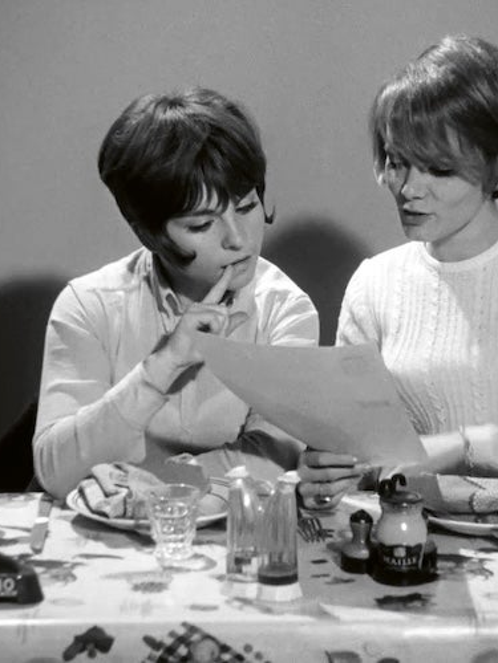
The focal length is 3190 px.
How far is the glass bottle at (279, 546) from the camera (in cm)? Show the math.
Edge pixels: (279, 477), (279, 602)
Actual size across the line of sight ~ 11.1 cm
Apparent size = 602 - 477 = 125 px
Distance from the camera = focal length * actual size / apparent size = 3190 * 11.1 / 125 = 283.3 cm
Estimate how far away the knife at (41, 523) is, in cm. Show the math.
Edge pixels: (48, 496), (34, 554)
Actual size across the line of sight ~ 5.6 cm
Apparent size = sqrt((48 - 34)**2 + (554 - 496)**2) = 60 px
Distance from the camera = focal length * actual size / apparent size = 3190 * 5.6 / 60 = 297.7 cm
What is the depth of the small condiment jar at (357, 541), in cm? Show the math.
Edge pixels: (359, 509), (354, 573)
Actual size across the line of sight ~ 5.8 cm
Apparent size = sqrt((359 - 354)**2 + (573 - 509)**2) = 64 px
Distance from the camera = focal length * actual size / apparent size = 3190 * 5.8 / 64 = 289.1 cm
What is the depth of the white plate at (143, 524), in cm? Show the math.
Edge pixels: (65, 504), (224, 519)
Actual size across the line of sight ~ 15.1 cm
Apparent size = sqrt((224 - 65)**2 + (519 - 504)**2) = 160 px
Distance from the camera = focal length * actual size / apparent size = 3190 * 15.1 / 160 = 301.1 cm
